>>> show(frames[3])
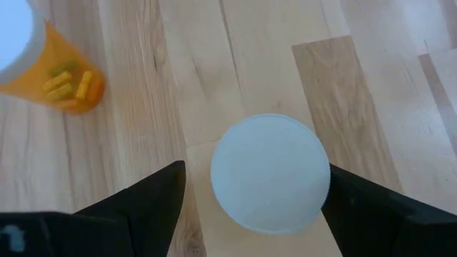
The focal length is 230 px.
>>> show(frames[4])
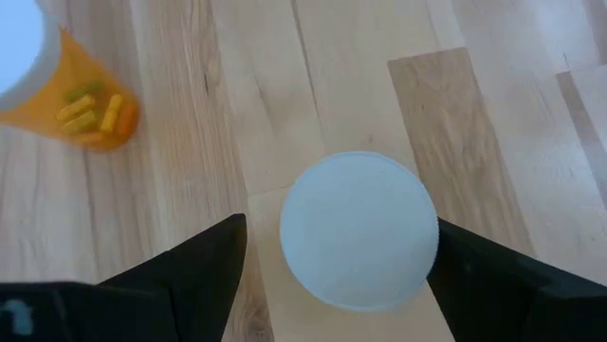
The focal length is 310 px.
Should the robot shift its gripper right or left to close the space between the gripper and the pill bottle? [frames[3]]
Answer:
left
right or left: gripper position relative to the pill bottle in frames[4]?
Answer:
right
